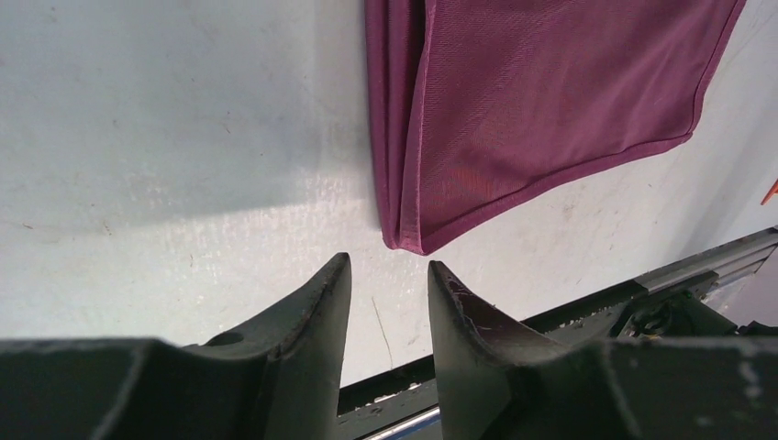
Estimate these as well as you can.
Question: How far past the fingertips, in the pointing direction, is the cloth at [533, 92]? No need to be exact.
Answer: 0.09 m

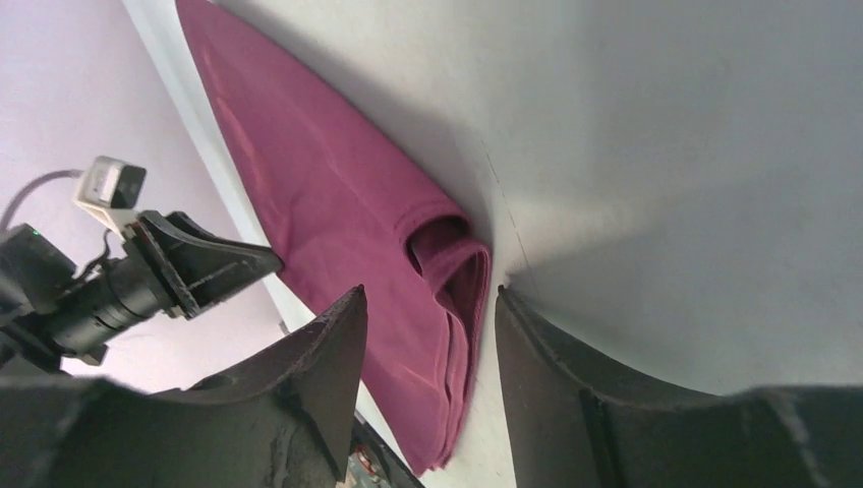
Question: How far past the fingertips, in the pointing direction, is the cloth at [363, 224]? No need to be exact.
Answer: 0.06 m

